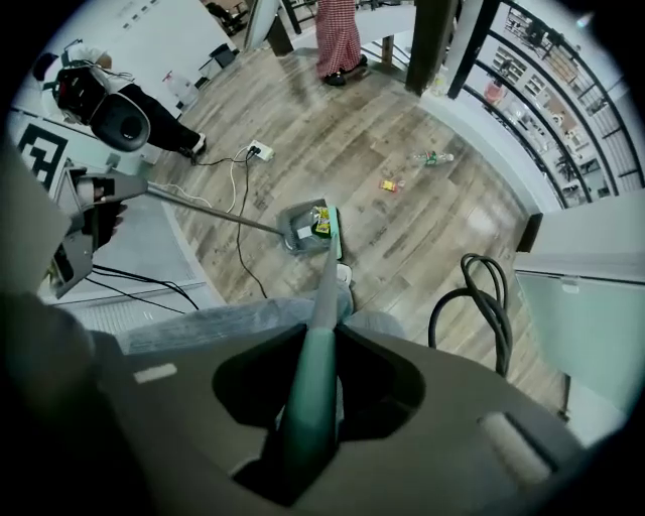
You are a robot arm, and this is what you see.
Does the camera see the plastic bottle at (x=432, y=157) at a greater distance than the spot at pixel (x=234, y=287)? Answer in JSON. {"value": false}
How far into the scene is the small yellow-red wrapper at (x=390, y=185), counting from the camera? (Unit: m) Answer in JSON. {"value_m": 0.653}
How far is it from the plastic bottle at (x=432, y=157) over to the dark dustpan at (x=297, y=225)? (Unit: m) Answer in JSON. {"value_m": 0.733}
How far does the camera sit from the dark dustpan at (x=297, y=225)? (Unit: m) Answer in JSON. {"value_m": 0.732}
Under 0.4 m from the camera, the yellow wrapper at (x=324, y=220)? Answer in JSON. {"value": false}
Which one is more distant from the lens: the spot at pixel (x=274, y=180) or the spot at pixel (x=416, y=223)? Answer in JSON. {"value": "spot at pixel (x=274, y=180)"}
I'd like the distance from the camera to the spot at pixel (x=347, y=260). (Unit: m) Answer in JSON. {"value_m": 0.698}
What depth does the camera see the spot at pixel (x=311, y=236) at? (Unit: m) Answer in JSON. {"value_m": 0.715}
